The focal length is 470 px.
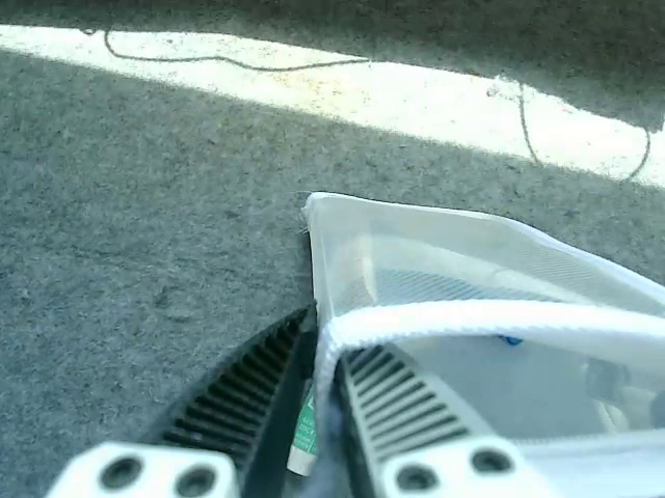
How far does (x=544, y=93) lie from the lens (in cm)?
35.5

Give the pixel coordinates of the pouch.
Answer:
(457, 260)

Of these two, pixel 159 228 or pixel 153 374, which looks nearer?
pixel 153 374

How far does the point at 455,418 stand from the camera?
0.087 m

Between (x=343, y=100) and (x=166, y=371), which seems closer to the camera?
(x=166, y=371)

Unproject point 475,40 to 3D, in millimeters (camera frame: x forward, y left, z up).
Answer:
(365, -110, 162)

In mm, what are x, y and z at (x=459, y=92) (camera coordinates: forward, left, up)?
(352, -95, 118)

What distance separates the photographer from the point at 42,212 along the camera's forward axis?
0.311 meters

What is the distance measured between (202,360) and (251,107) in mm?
180

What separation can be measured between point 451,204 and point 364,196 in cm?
6.1

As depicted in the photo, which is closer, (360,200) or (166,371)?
(166,371)

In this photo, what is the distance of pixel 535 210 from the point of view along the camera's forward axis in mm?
329

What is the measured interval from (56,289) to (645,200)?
40.4 centimetres

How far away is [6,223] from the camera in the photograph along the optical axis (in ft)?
1.007

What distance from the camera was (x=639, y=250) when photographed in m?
0.325

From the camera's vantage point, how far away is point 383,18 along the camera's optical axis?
36.6 cm

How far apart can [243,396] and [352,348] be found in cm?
2.7

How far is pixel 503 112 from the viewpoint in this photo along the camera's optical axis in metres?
0.349
